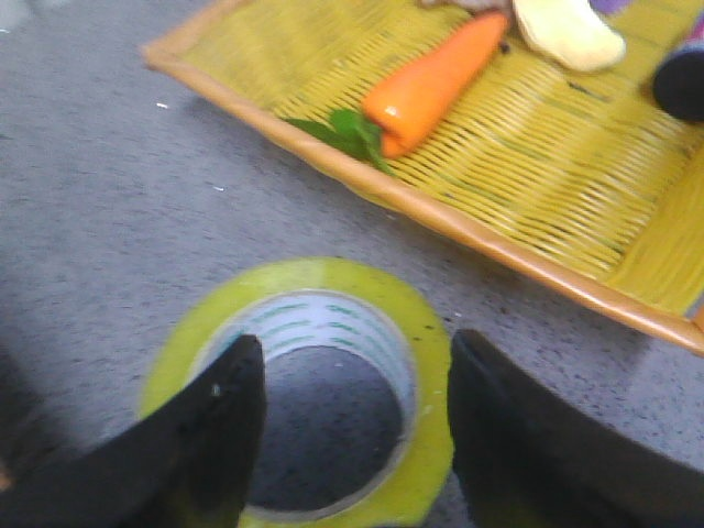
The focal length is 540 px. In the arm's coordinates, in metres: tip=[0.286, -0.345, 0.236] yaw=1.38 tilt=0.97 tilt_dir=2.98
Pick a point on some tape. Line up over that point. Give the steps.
Tape: pixel (350, 307)
Spot straight below the gripper: (349, 502)
Error right in the image ≈ -0.001 m
Error up in the image ≈ 0.064 m
Image right, in the arm's axes = (cos(yaw), sin(yaw)) = (cos(1.38), sin(1.38)) = (0.190, 0.982)
Image up, in the arm's axes = (-sin(yaw), cos(yaw)) = (-0.982, 0.190)
Move = error right · image right + error up · image up = -0.001 · (0.190, 0.982) + 0.064 · (-0.982, 0.190) = (-0.063, 0.011) m
New position = tip + move = (0.286, -0.345) + (-0.063, 0.011) = (0.223, -0.334) m
Distance to move = √((-0.063)² + 0.011²) = 0.064 m
Lined up before the move (within 0.02 m)? 0.064 ≥ 0.02, so no
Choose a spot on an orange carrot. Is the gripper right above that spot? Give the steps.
Orange carrot: pixel (411, 99)
Spot straight below the gripper: (349, 502)
Error right in the image ≈ 0.029 m
Error up in the image ≈ 0.187 m
Image right, in the arm's axes = (cos(yaw), sin(yaw)) = (cos(1.38), sin(1.38)) = (0.190, 0.982)
Image up, in the arm's axes = (-sin(yaw), cos(yaw)) = (-0.982, 0.190)
Move = error right · image right + error up · image up = 0.029 · (0.190, 0.982) + 0.187 · (-0.982, 0.190) = (-0.178, 0.064) m
New position = tip + move = (0.286, -0.345) + (-0.178, 0.064) = (0.108, -0.281) m
Distance to move = √((-0.178)² + 0.064²) = 0.189 m
Lined up (within 0.02 m)? 0.189 ≥ 0.02, so no
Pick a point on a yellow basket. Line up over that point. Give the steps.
Yellow basket: pixel (556, 171)
Spot straight below the gripper: (349, 502)
Error right in the image ≈ 0.111 m
Error up in the image ≈ 0.167 m
Image right, in the arm's axes = (cos(yaw), sin(yaw)) = (cos(1.38), sin(1.38)) = (0.190, 0.982)
Image up, in the arm's axes = (-sin(yaw), cos(yaw)) = (-0.982, 0.190)
Move = error right · image right + error up · image up = 0.111 · (0.190, 0.982) + 0.167 · (-0.982, 0.190) = (-0.143, 0.141) m
New position = tip + move = (0.286, -0.345) + (-0.143, 0.141) = (0.143, -0.204) m
Distance to move = √((-0.143)² + 0.141²) = 0.201 m
Lined up before the move (within 0.02 m)? 0.201 ≥ 0.02, so no
